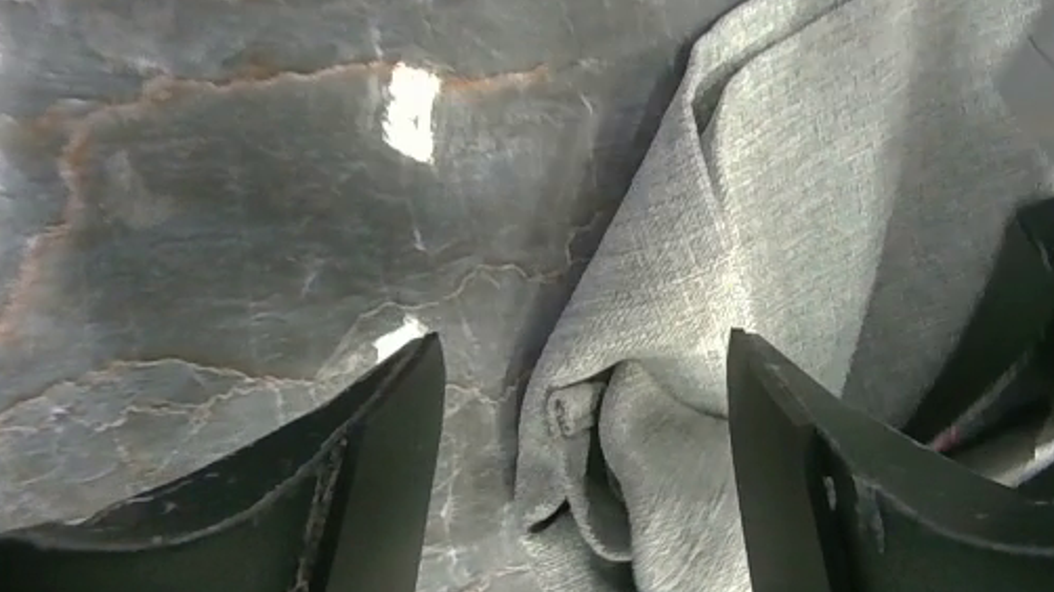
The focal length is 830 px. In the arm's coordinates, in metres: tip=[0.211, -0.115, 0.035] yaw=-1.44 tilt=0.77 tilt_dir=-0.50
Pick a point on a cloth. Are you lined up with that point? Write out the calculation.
Cloth: at (830, 181)
Where the gripper would land if it went straight down: (517, 308)
Error right in the image ≈ 0.088 m
Error up in the image ≈ 0.018 m
Image right, in the arm's axes = (cos(yaw), sin(yaw)) = (cos(-1.44), sin(-1.44)) = (0.130, -0.991)
Image up, in the arm's axes = (-sin(yaw), cos(yaw)) = (0.991, 0.130)
Move = error right · image right + error up · image up = 0.088 · (0.130, -0.991) + 0.018 · (0.991, 0.130) = (0.029, -0.085) m
Target = tip + move = (0.211, -0.115) + (0.029, -0.085) = (0.240, -0.200) m
Distance to move = √(0.029² + (-0.085)²) = 0.090 m
Lined up (within 0.02 m)? 0.090 ≥ 0.02, so no
